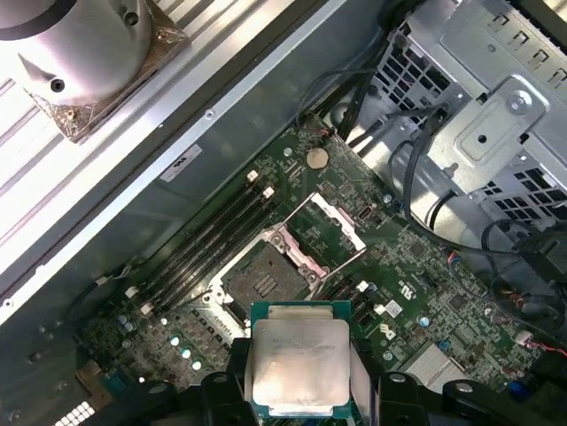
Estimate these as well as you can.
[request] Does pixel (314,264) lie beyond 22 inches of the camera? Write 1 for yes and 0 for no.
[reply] 0
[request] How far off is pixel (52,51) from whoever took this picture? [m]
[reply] 0.289 metres
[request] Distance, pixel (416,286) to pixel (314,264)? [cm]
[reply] 9.6 centimetres
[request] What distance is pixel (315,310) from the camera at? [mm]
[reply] 164 millimetres
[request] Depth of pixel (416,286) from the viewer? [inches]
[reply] 12.5 inches
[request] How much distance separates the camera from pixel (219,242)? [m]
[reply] 0.321 metres
